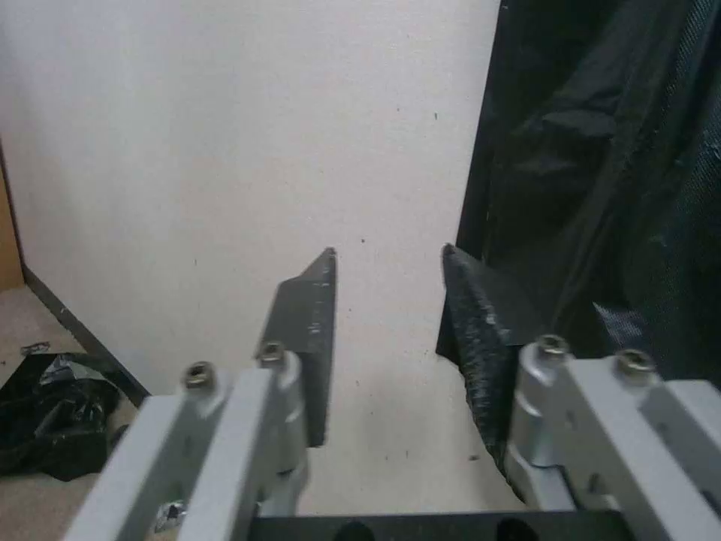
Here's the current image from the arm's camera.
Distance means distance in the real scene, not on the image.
As the crow flies, pixel (225, 40) to pixel (206, 303) is 315 mm.
Between pixel (536, 49) and pixel (664, 64), the one that lies farther from the camera is pixel (536, 49).
Between pixel (167, 167) and pixel (461, 495), the distance is 559 mm.
Pixel (461, 495) sits 402 mm from the camera.
In terms of distance to the camera, between pixel (225, 40) and pixel (167, 167) the larger belongs to pixel (167, 167).
